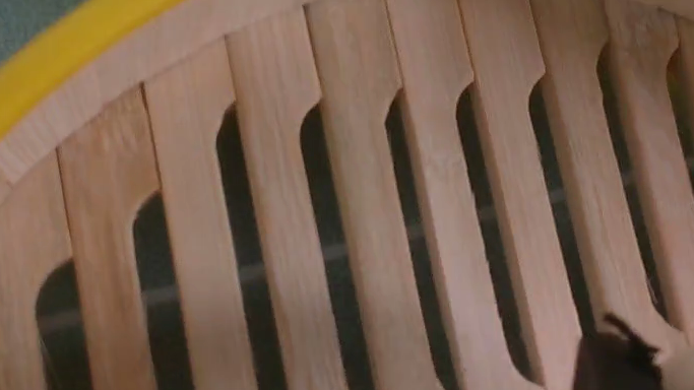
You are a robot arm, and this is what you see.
[request] I want to know how far pixel (496, 25) is from the slatted floor seen at (351, 220). Use inches. Leave out the unit.
[reply] 1.8
[request] Where along the depth axis is the slatted floor seen at (351, 220), counting from the camera (inches)? Leave out the unit.
[reply] 6.2
[request] What is the depth value of pixel (341, 301) (inches)? Leave out the unit.
[reply] 6.1
[request] How far is pixel (113, 291) from where the picture was taken (inches)? Leave out the unit.
[reply] 5.7
[request] How much distance separates the camera from pixel (399, 207) (inches)? Leave out the unit.
[reply] 6.2
[request] Depth of pixel (373, 88) from the viewer (inches)? Leave out the unit.
[reply] 6.3
[request] From the camera, how far is pixel (370, 22) (inches)? Leave out the unit.
[reply] 6.4
